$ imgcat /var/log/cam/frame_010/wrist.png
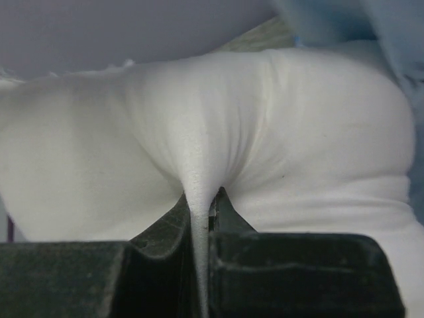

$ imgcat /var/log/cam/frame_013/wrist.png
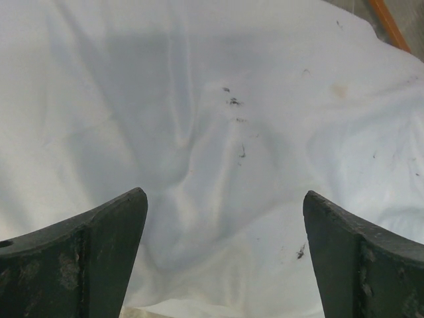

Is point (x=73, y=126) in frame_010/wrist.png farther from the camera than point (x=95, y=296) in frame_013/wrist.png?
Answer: Yep
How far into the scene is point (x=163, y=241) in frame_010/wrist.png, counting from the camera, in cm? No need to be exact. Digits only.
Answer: 8
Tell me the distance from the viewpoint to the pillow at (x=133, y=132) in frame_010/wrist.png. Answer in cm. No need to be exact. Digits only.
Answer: 16
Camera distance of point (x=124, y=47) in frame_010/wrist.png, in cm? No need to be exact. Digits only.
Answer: 55
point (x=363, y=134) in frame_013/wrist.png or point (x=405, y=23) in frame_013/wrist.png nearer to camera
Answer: point (x=363, y=134) in frame_013/wrist.png
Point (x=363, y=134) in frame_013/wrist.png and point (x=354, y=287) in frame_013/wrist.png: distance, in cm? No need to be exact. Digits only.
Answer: 16
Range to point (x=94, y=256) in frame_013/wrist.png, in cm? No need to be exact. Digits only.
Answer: 10
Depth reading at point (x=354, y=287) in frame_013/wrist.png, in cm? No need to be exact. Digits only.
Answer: 8
